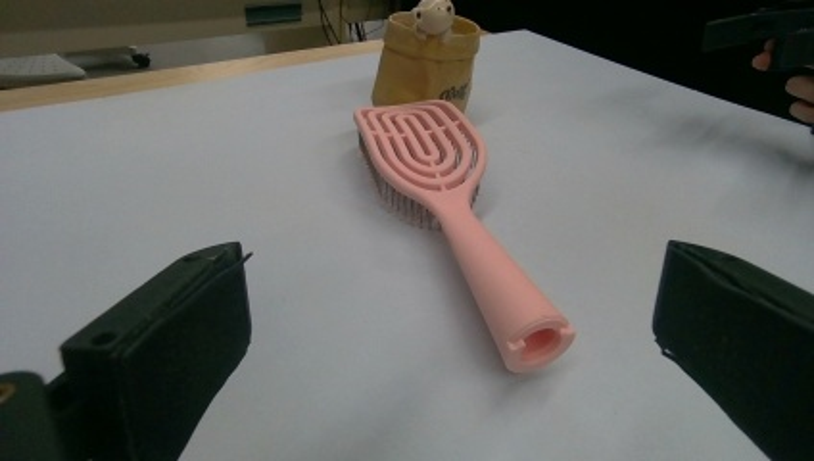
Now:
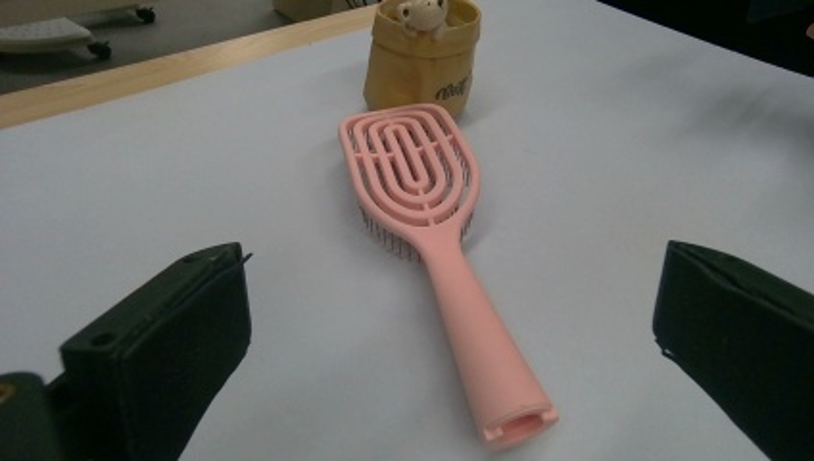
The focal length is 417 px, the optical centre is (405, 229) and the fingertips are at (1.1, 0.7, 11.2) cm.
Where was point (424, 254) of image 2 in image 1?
[438, 213]
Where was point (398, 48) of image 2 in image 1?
[408, 51]
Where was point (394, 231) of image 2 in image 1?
[409, 194]
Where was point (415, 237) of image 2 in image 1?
[429, 198]
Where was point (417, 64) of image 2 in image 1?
[425, 65]
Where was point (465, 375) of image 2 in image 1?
[484, 303]
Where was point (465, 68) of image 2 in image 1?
[466, 74]
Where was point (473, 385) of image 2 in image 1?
[493, 308]
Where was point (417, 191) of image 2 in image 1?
[429, 162]
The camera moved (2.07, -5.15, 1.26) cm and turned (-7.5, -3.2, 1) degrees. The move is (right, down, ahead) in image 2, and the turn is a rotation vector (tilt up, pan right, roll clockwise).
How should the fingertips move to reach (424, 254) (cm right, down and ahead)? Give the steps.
Match in image 1: (438, 213)
Lens distortion: small
Corrected for the turn = (438, 213) rotated by (7.5, 3.2, -1) degrees = (461, 157)
Parallax in y = 157 - 254 = -97 px
Pixels from centre = 157 - 229 = -72 px
Depth = (focal length * move down - pixels from centre * move ahead) / parallax = (417 * (-5.15) - (-72) * 1.26) / (-97) = (-2147.55 - (-90.72)) / (-97) = -2056.83 / (-97) = 21.2 cm
Right of the camera = (x - centre x) * depth / focal length = (424 - 405) * 21.2 / 417 = 1.0 cm
Down from the camera = (y - centre y) * depth / focal length = (254 - 229) * 21.2 / 417 = 1.3 cm
Offset = (right, down, depth) - fingertips = (1.0, 1.3, 21.2) - (1.1, 0.7, 11.2) = (-0.1, 0.6, 10.0) cm
Would closing now pinch that exact spot? no
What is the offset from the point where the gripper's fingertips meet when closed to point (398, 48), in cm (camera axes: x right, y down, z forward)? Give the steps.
Match in image 1: (408, 51)
Lens distortion: small
Corrected for the turn = (408, 51) rotated by (7.5, 3.2, -1) degrees = (429, -18)
Parallax in y = -18 - 48 = -66 px
Pixels from centre = -18 - 229 = -247 px
Depth = (focal length * move down - pixels from centre * move ahead) / parallax = (417 * (-5.15) - (-247) * 1.26) / (-66) = (-2147.55 - (-311.22)) / (-66) = -1836.33 / (-66) = 27.8 cm
Right of the camera = (x - centre x) * depth / focal length = (398 - 405) * 27.8 / 417 = -0.5 cm
Down from the camera = (y - centre y) * depth / focal length = (48 - 229) * 27.8 / 417 = -12.1 cm
Offset = (right, down, depth) - fingertips = (-0.5, -12.1, 27.8) - (1.1, 0.7, 11.2) = (-1.6, -12.8, 16.6) cm
Would closing now pinch that exact spot? no
